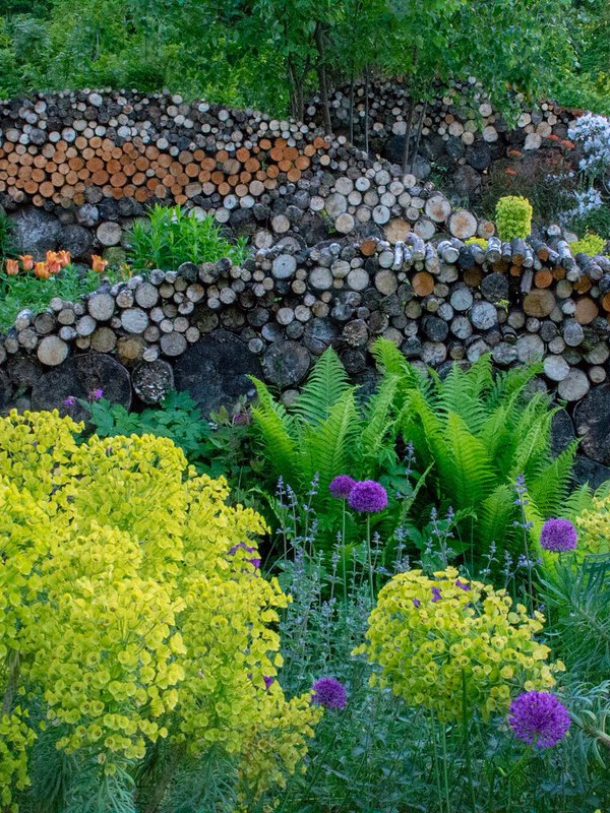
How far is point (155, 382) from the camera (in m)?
4.566
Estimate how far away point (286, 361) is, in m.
4.656
